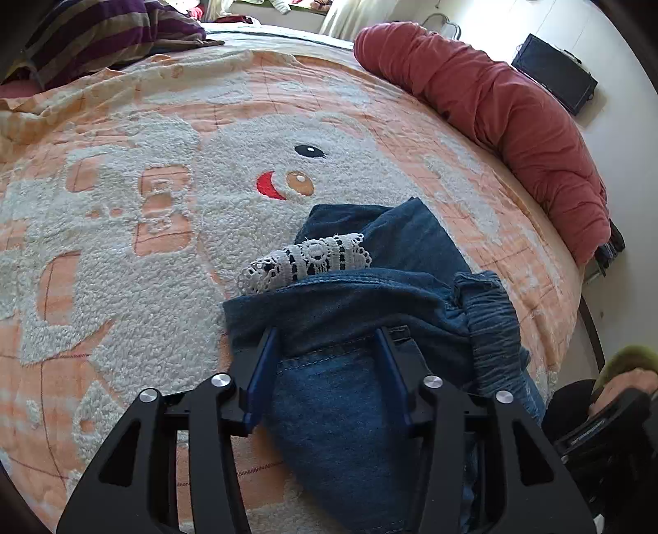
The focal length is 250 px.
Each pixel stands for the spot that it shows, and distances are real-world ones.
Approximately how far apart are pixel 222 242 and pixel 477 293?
0.162 metres

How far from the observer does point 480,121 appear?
0.507 metres

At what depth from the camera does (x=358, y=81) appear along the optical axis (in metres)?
0.490

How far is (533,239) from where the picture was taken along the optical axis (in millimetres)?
339

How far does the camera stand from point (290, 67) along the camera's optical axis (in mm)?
417

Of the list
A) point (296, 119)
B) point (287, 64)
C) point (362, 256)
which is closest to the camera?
point (362, 256)

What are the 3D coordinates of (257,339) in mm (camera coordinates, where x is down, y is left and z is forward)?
(32, 32, 112)

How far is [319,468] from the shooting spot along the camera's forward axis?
0.083 m

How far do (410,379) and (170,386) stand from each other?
4.44 inches

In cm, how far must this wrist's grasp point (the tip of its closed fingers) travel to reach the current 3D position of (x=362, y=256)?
5.0

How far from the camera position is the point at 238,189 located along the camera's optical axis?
0.190 meters

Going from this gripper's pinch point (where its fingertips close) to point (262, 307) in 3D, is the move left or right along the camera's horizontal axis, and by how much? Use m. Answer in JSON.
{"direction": "left", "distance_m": 0.030}

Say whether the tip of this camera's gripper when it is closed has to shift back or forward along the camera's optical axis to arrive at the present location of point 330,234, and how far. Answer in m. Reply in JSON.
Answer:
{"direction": "forward", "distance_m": 0.033}

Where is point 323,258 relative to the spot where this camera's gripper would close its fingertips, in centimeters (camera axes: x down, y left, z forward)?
(-4.1, 0.1, 0.1)

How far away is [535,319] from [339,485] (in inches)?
11.00

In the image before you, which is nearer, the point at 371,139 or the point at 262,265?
the point at 262,265

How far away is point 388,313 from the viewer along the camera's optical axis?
0.119 m

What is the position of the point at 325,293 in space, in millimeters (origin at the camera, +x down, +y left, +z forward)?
(10, 0, 117)

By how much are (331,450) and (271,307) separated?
2.77 inches

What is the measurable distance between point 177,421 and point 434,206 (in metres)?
0.304

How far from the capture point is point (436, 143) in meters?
0.418

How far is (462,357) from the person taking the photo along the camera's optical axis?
11.2cm

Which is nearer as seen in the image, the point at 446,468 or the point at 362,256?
the point at 446,468

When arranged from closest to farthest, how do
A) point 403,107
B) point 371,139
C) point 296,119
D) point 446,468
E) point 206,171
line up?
point 446,468
point 206,171
point 296,119
point 371,139
point 403,107

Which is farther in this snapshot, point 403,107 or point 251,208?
point 403,107

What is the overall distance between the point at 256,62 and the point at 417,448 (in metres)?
0.600

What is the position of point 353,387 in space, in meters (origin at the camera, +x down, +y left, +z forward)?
(0.050, -0.011, 0.101)
